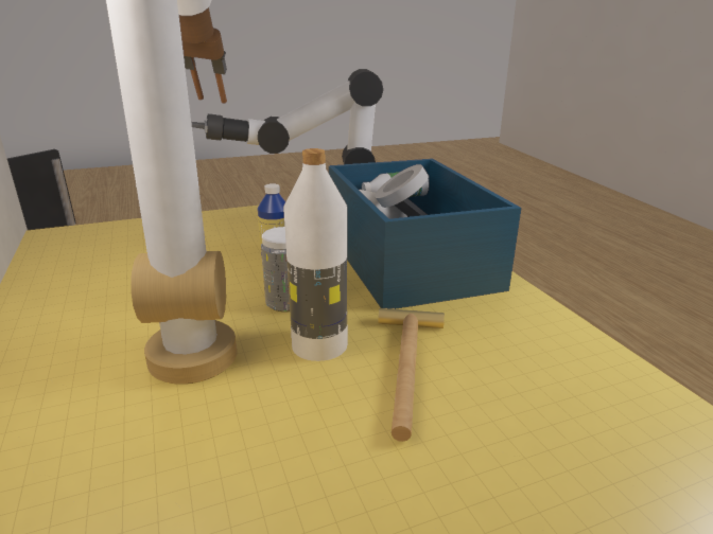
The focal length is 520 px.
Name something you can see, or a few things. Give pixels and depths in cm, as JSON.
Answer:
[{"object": "bottle", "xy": [316, 262], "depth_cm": 72.6}, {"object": "hammer", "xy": [406, 362], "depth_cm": 75.0}]

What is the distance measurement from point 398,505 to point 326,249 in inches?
13.20

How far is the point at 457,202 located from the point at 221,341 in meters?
0.607

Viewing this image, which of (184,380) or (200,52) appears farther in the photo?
(200,52)

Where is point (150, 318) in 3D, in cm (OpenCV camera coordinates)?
(-28.1, 7.0, 71.8)

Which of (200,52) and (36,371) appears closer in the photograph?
(36,371)

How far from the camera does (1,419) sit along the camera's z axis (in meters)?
0.683

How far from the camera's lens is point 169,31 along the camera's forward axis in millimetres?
607

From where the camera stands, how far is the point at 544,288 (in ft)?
8.940

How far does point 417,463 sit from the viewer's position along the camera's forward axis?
61.3 cm

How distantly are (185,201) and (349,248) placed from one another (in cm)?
47.2

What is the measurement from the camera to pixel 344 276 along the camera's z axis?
76.4 centimetres

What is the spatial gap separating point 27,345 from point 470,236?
0.748 m

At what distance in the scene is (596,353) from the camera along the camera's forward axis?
0.815m

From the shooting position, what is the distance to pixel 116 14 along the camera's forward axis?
0.589 metres

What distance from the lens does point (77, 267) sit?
1092 millimetres

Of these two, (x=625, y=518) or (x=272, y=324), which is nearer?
(x=625, y=518)

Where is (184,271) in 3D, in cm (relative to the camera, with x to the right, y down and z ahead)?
(-23.0, 0.6, 70.3)
